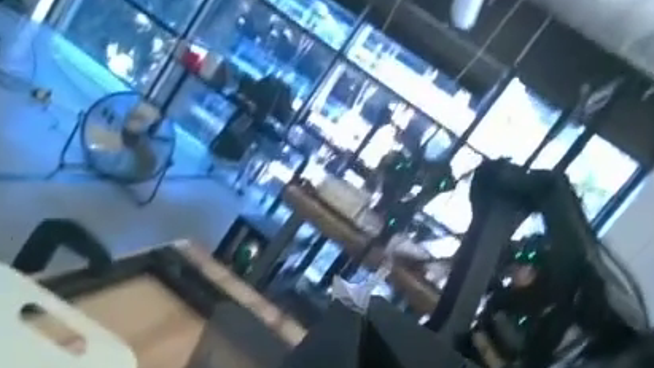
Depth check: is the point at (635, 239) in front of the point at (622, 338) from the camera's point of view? No
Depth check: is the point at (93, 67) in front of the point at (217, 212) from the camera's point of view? No
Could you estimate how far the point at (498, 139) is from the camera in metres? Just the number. 4.12
